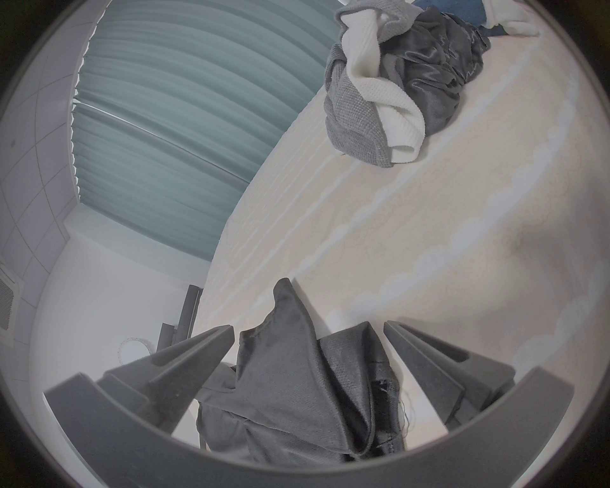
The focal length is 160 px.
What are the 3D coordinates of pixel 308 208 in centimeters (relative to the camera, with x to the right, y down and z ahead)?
(0.5, -5.4, 24.5)

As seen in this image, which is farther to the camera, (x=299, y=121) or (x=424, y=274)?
(x=299, y=121)

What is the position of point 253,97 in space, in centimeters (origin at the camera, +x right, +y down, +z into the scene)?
(-39.4, -111.4, 95.9)

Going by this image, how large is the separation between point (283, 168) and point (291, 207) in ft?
0.83

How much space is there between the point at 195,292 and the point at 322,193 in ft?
8.43

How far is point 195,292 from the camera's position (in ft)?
6.81

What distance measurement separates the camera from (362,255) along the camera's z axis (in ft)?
0.45

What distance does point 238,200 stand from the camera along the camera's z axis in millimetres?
1675

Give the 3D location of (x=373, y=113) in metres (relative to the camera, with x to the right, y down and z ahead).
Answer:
(0.065, -0.124, 0.123)

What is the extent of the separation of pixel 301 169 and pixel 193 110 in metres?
1.41

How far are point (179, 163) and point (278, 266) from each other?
5.670 feet

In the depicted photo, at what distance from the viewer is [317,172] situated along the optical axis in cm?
27.0

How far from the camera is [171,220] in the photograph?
1.73 meters

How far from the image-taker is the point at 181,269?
6.816 ft

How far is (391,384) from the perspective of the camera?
72 mm

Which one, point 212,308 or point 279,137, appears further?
point 279,137

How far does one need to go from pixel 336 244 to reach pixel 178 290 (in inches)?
108.49

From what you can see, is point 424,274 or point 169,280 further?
point 169,280

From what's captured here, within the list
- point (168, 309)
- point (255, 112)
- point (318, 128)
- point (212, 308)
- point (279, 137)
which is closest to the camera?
point (318, 128)

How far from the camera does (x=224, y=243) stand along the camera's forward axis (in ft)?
3.16

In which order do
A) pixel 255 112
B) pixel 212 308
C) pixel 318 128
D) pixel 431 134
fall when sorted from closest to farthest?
1. pixel 431 134
2. pixel 318 128
3. pixel 212 308
4. pixel 255 112

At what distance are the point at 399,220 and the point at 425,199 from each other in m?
0.03

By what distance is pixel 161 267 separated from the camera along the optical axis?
6.187 ft
